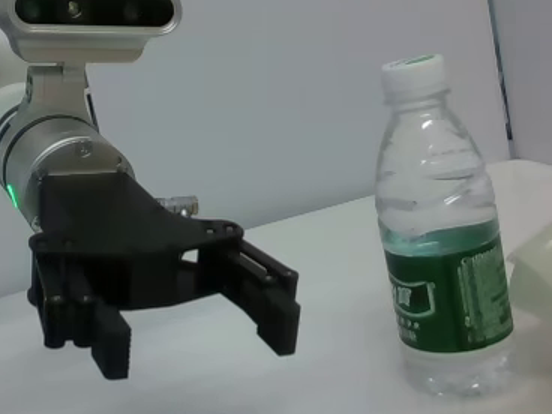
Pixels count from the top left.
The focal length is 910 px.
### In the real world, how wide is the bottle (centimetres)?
5.8 centimeters

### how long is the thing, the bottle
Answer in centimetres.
17.8 centimeters

